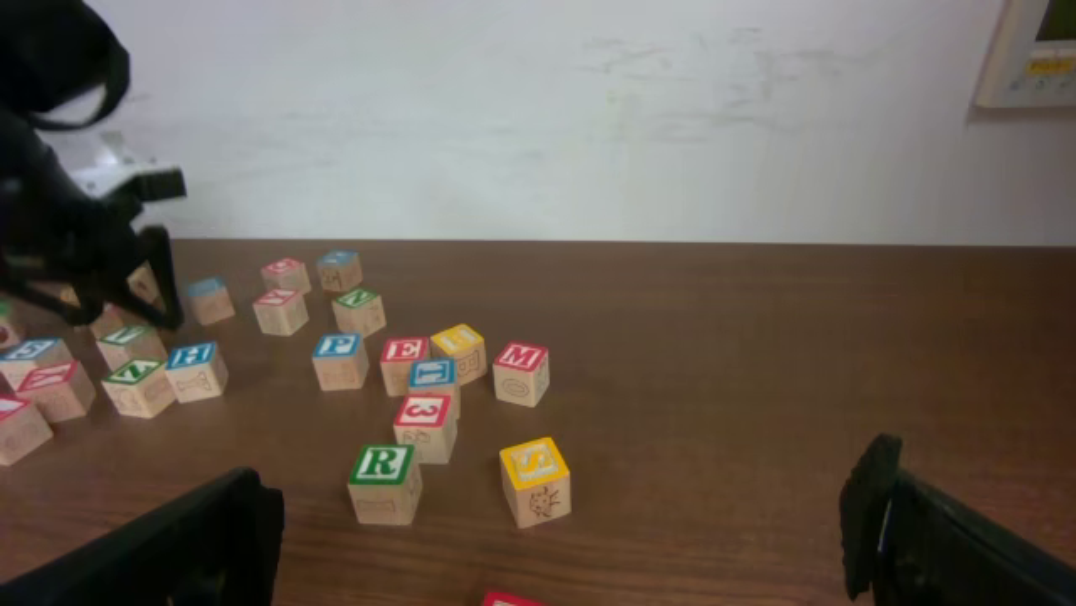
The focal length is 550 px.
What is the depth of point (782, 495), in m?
0.304
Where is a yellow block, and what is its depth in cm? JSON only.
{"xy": [535, 465], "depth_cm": 29.2}
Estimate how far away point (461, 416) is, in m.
0.375
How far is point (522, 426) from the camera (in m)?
0.364
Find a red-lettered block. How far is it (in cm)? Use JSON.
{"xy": [58, 388], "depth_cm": 38.0}
